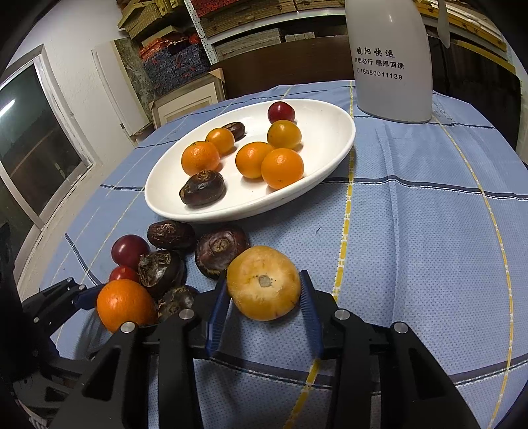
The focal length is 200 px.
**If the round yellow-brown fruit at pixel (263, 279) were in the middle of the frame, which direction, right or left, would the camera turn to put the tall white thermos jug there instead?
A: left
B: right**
B

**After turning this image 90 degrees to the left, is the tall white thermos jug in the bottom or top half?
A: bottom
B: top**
B

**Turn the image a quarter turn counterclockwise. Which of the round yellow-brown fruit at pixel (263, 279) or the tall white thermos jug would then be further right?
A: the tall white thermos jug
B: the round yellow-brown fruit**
B

